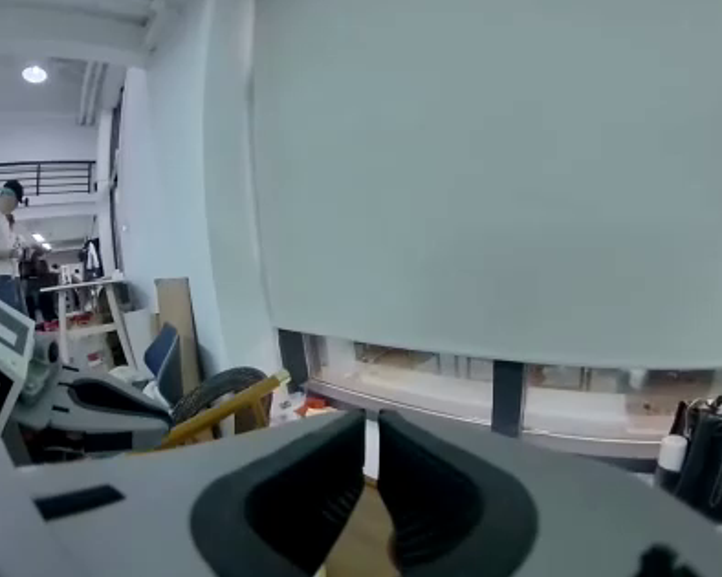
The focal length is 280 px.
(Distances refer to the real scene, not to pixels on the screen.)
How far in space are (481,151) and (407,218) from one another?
24.2 cm

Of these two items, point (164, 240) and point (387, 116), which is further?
point (164, 240)

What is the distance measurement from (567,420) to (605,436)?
13.6 centimetres

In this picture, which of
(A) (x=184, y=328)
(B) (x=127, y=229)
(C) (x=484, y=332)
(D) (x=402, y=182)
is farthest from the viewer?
(B) (x=127, y=229)

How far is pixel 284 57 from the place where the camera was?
865mm

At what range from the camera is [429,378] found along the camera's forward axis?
1107 millimetres

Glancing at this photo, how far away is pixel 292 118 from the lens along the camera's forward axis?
881 millimetres

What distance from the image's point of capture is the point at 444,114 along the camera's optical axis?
57.9cm

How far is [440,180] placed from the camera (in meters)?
0.62

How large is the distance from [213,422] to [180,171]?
3.808 ft

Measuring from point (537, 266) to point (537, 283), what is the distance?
35mm

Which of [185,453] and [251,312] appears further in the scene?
[251,312]

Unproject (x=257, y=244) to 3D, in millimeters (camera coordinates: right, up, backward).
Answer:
(-435, 182, -1115)

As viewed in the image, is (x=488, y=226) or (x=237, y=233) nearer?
(x=488, y=226)

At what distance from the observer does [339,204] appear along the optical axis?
32.02 inches

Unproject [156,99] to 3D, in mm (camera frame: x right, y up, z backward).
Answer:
(-1311, 1179, -1316)

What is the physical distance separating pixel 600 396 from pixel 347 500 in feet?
3.48

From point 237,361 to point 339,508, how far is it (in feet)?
3.64

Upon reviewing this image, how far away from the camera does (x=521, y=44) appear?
435 millimetres

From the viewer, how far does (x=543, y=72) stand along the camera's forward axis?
1.401ft

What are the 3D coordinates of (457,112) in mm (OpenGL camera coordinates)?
(225, 414, -560)

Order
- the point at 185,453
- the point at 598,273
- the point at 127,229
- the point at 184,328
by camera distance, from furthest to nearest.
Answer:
the point at 127,229
the point at 184,328
the point at 598,273
the point at 185,453

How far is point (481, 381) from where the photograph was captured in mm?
965
